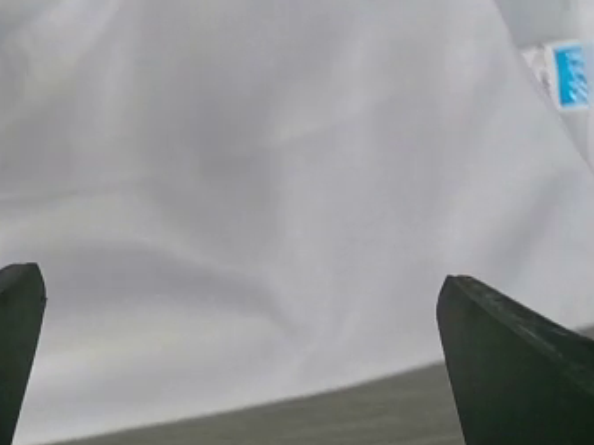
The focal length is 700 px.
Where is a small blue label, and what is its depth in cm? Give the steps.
Pixel: (568, 57)
Opposite edges: (568, 44), (575, 106)
Size in pixels = sqrt((575 - 568)^2 + (106 - 44)^2) = 62 px
True size: about 2.2 cm
Distance = focal length * true size / size in pixels = 700 * 2.2 / 62 = 24.8 cm
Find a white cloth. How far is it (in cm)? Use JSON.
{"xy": [213, 27], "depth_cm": 23.3}
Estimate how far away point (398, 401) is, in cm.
26.4
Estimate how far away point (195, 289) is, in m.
0.249
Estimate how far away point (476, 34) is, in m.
0.242
